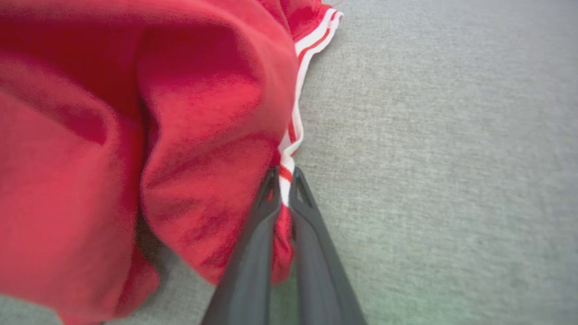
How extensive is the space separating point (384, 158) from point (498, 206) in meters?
0.05

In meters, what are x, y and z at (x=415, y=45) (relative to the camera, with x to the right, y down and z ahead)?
(0.086, -0.080, 0.151)

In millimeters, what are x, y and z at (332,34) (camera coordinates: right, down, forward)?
(30, -89, 154)

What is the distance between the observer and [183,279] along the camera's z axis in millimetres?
86

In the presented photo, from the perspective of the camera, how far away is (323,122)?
0.12m

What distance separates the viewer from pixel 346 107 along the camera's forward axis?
0.399 ft

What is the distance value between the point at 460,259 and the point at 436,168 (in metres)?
0.04

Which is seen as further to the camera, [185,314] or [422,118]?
[422,118]

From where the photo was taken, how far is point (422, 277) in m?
0.08

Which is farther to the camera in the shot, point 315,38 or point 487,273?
point 315,38

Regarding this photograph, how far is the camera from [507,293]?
73 millimetres

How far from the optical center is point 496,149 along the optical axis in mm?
102

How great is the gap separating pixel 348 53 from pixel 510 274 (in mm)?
140

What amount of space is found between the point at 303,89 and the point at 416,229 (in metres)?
0.09

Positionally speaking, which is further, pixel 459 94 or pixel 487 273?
pixel 459 94

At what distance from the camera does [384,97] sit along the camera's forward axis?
12.4 centimetres

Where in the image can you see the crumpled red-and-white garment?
(132, 135)

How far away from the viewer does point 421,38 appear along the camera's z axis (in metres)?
0.16
